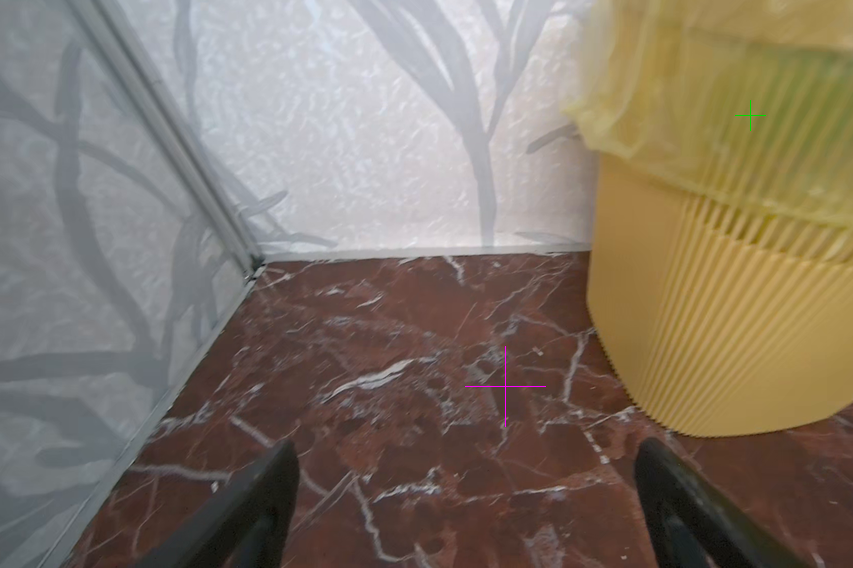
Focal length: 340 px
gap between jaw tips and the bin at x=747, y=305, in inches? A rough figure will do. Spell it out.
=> Seven inches
